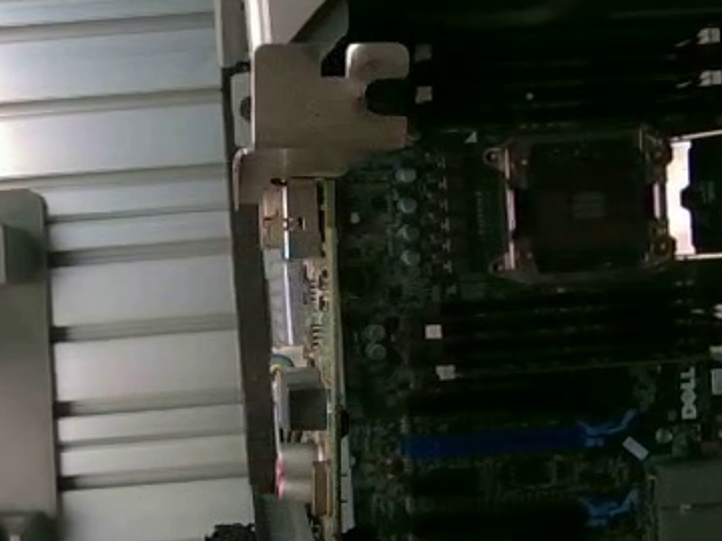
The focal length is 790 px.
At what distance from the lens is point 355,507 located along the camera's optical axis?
0.403 meters

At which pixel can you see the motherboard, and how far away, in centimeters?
(576, 371), 41.8 centimeters

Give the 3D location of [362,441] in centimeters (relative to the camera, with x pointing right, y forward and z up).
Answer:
(0.0, 40.4, -8.8)

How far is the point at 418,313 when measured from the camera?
0.407m

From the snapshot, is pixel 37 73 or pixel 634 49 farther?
pixel 634 49

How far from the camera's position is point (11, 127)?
0.396m

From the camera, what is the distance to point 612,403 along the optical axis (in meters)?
0.422

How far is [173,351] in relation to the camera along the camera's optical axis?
1.326 ft

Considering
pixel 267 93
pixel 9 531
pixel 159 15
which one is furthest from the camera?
pixel 159 15

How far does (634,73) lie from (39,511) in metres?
0.380

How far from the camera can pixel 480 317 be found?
16.15 inches

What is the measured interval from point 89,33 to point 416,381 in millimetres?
247

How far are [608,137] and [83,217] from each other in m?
0.272

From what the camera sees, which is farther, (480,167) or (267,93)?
(480,167)

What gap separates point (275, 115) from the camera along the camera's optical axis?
0.136 metres

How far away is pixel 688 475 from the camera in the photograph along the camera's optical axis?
42.4 centimetres

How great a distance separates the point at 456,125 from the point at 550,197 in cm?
6.0

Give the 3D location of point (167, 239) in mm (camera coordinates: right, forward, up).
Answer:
(-101, 405, 16)
